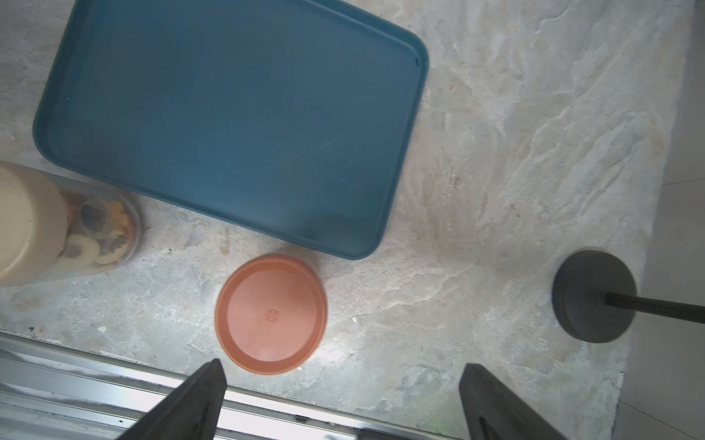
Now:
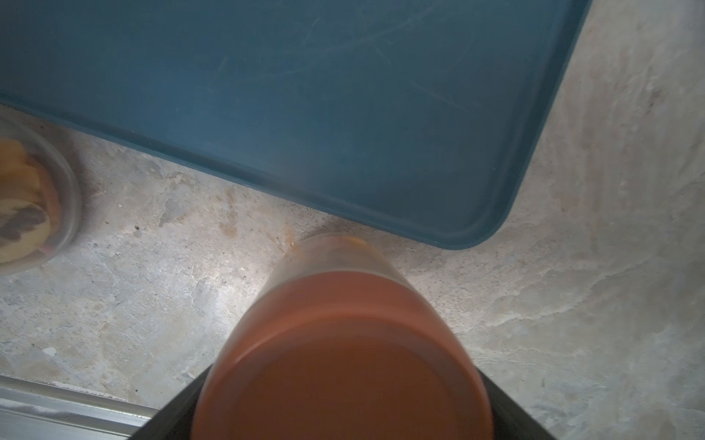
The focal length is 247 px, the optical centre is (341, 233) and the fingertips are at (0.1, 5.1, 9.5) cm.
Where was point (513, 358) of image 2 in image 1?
[400, 330]
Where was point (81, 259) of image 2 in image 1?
[133, 268]
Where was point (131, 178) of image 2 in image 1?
[170, 221]
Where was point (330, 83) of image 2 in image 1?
[283, 173]
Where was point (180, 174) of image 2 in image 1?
[199, 219]
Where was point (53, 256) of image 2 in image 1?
[118, 266]
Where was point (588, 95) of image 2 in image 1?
[422, 179]
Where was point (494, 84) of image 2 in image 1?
[370, 172]
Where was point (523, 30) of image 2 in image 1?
[382, 148]
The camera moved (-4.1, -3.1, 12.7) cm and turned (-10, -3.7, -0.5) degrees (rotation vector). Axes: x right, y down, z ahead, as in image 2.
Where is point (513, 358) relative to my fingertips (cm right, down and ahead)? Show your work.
Match in image 1: (400, 330)
Lens distortion: small
With the camera's turn undone = (400, 330) rotated by (10, 3.7, 0.5) degrees = (413, 285)
Parallax in x = 413 - 513 = -100 px
Pixels from centre = 413 - 341 = 72 px
Depth = (focal length * move right - pixels from centre * move ahead) / parallax = (247 * (-4.1) - 72 * 12.7) / (-100) = (-1012.7 - 914.4) / (-100) = -1927.1 / (-100) = 19.3 cm
Right of the camera: about 13.5 cm
Down from the camera: about 9.0 cm
Offset = (right, down, depth) - fingertips = (13.5, 9.0, 19.3) - (0.1, 5.1, 9.5) = (13.4, 3.9, 9.8) cm
Would the fingertips close on that exact spot? no
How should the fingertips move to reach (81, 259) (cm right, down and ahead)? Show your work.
Match in image 1: (133, 268)
Lens distortion: small
With the camera's turn undone = (133, 268) rotated by (10, 3.7, 0.5) degrees = (160, 222)
Parallax in x = 160 - 81 = 79 px
Pixels from centre = 160 - 341 = -181 px
Depth = (focal length * move right - pixels from centre * move ahead) / parallax = (247 * (-4.1) - (-181) * 12.7) / 79 = (-1012.7 - (-2298.7)) / 79 = 1286 / 79 = 16.3 cm
Right of the camera = (x - centre x) * depth / focal length = (81 - 341) * 16.3 / 247 = -17.2 cm
Down from the camera = (y - centre y) * depth / focal length = (259 - 233) * 16.3 / 247 = 1.7 cm
Offset = (right, down, depth) - fingertips = (-17.2, 1.7, 16.3) - (0.1, 5.1, 9.5) = (-17.3, -3.4, 6.8) cm
Would the fingertips close on that exact spot? no
